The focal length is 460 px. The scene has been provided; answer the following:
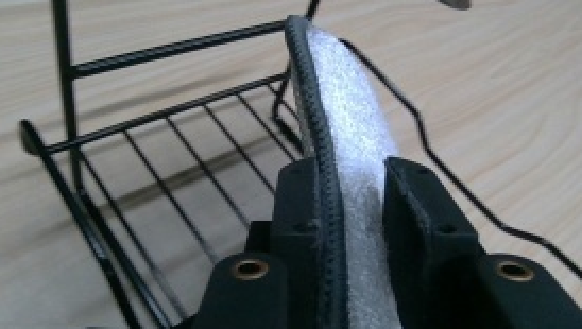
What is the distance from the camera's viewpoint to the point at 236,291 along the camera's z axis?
0.066 m

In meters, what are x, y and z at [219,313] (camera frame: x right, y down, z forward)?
(-0.009, 0.020, 0.062)

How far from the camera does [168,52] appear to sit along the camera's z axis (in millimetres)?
164

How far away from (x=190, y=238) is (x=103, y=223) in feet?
0.113

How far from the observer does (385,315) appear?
0.088 metres

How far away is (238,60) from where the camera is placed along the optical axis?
269 mm

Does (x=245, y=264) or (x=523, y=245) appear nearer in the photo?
(x=245, y=264)

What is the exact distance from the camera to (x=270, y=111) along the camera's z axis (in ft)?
0.829

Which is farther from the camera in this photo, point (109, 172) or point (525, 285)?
point (109, 172)

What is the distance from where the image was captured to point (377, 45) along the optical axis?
32.4 centimetres

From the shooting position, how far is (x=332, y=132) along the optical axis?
11.5cm

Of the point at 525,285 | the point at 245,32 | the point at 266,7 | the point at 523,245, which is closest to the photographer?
the point at 525,285

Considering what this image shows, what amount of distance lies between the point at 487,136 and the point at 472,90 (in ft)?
0.147

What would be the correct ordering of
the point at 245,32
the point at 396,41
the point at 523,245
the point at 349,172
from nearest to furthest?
1. the point at 349,172
2. the point at 245,32
3. the point at 523,245
4. the point at 396,41

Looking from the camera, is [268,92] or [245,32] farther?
[268,92]

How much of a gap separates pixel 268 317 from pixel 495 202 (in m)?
0.235

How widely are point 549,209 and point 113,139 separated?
0.814 ft

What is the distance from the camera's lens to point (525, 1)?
1.483 ft

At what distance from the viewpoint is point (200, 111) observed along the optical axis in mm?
238

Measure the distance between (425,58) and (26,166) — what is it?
10.33 inches

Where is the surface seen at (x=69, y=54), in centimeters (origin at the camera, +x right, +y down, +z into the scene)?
(-6.5, -3.3, 13.9)

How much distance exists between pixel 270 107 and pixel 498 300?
0.666 feet

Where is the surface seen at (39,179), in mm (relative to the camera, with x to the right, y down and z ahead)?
(-101, 6, 190)
